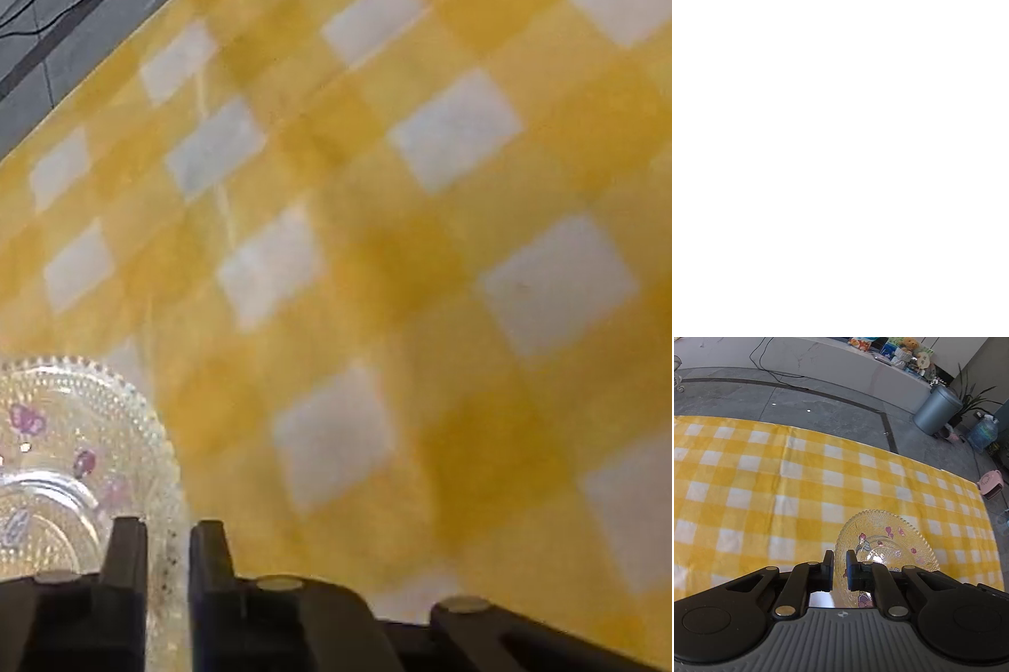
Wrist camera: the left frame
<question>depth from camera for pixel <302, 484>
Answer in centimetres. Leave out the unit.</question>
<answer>20.9</answer>
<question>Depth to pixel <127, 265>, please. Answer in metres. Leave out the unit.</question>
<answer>0.276</answer>
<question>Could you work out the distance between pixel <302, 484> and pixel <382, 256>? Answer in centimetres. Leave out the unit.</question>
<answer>6.1</answer>
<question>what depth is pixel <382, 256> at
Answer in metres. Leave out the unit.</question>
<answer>0.220</answer>
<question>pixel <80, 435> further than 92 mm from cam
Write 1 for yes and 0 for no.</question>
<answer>1</answer>
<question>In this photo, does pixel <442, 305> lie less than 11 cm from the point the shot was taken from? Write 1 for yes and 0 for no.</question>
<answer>0</answer>
